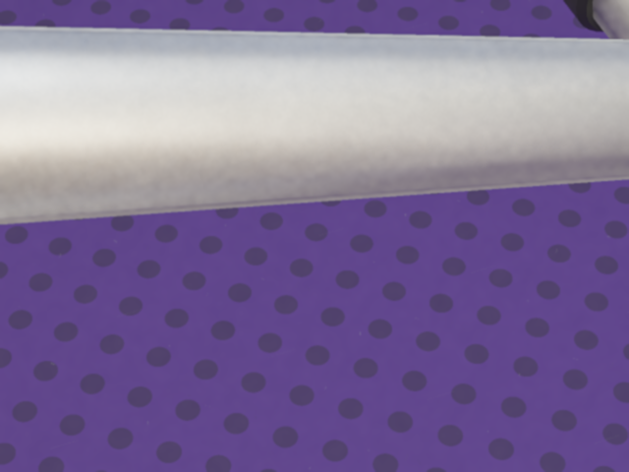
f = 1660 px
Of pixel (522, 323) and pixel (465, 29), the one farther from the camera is pixel (465, 29).
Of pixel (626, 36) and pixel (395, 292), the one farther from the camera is pixel (395, 292).
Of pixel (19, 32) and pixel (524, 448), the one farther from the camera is pixel (524, 448).
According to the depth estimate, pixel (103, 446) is 1.64 meters from the camera.
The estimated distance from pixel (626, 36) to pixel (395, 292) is 1.12 meters.
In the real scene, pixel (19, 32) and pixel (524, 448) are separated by 1.29 meters, point to point.
